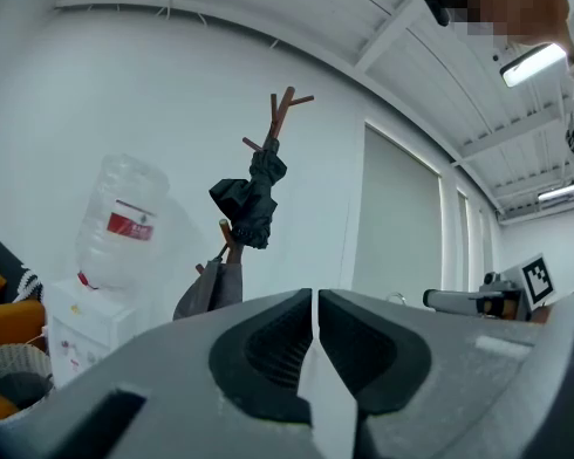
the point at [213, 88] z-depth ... 35.7 inches.
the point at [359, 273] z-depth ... 46.5 inches.
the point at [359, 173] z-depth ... 45.3 inches.
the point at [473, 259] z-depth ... 75.5 inches.
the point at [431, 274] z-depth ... 59.3 inches.
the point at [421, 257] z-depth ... 57.8 inches.
